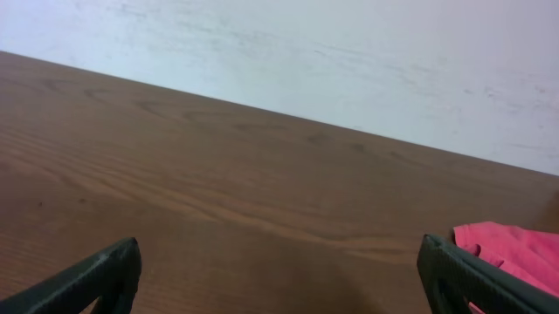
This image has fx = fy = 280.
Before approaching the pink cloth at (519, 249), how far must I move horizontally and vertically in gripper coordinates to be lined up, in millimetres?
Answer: You'd move 293 millimetres to the right and 175 millimetres down.
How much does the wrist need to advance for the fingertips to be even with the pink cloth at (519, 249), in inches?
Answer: 7.6 inches in the pointing direction.
